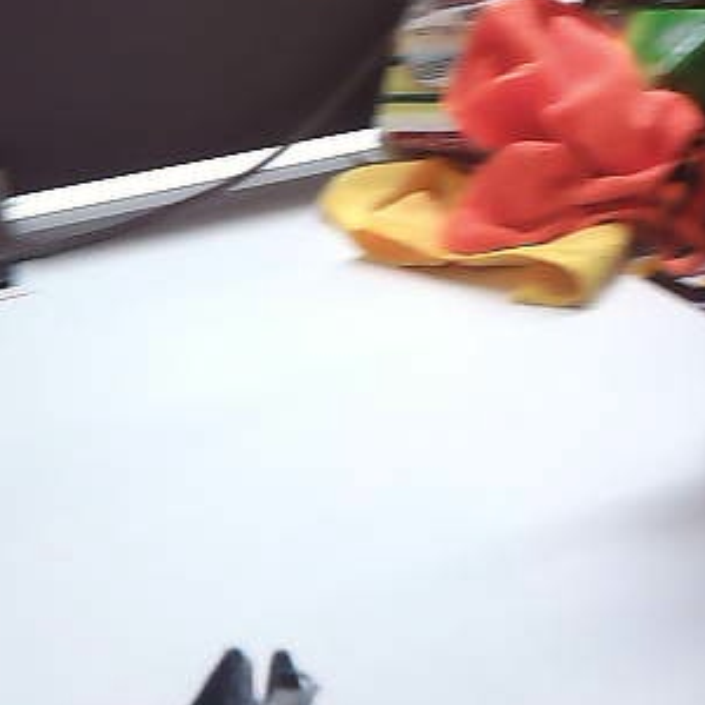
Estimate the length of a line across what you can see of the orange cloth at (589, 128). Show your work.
True size: about 14.4 cm
Endpoints: (460, 122), (701, 135)
Size in the image = sqrt((701 - 460)^2 + (135 - 122)^2) = 241 px
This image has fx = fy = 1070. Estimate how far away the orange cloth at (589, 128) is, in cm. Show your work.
Distance = focal length * true size / size in the image = 1070 * 14.4 / 241 = 63.9 cm
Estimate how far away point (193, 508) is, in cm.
45.0
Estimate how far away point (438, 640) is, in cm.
36.4
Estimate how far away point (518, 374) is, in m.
0.519
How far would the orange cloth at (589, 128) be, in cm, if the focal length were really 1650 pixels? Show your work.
Distance = focal length * true size / size in the image = 1650 * 14.4 / 241 = 98.6 cm
